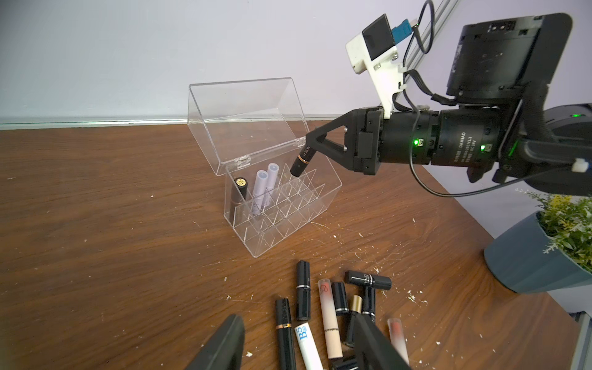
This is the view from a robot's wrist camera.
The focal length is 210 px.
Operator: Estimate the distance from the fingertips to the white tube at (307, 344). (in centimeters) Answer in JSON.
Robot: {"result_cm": 19.1}
